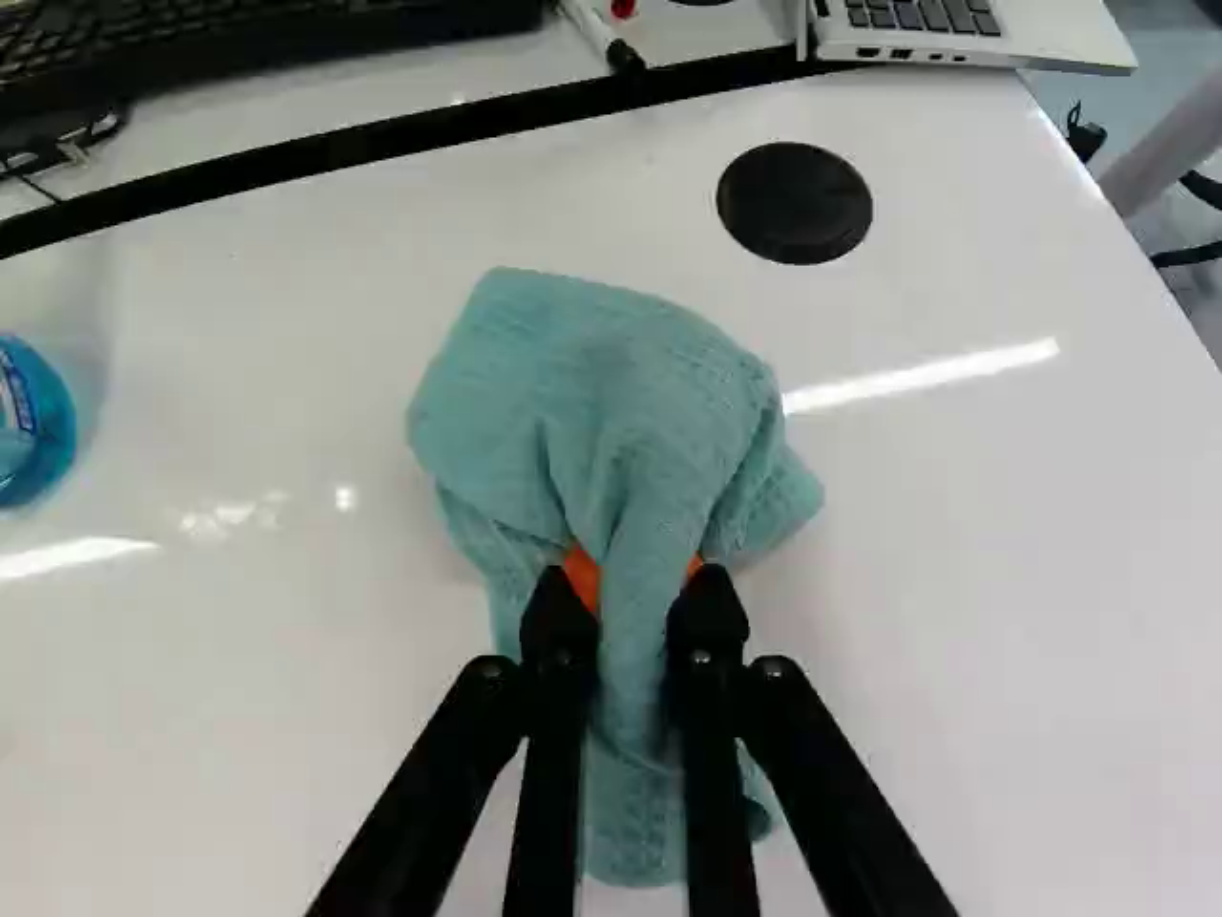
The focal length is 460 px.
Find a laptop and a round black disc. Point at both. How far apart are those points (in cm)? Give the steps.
Laptop: at (1075, 37), depth ≈ 28.6 cm
Round black disc: at (795, 205), depth ≈ 26.5 cm
Difference across the image ≈ 24.6 cm
Depth difference = 28.6 - 26.5 = 2.1 cm
Total distance = sqrt(difference across the image^2 + depth difference^2) = sqrt(24.6^2 + 2.1^2) = 24.7 cm
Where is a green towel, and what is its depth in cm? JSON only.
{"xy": [566, 444], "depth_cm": 15.3}
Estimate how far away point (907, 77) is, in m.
0.295
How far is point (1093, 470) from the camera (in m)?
0.220
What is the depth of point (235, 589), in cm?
20.6
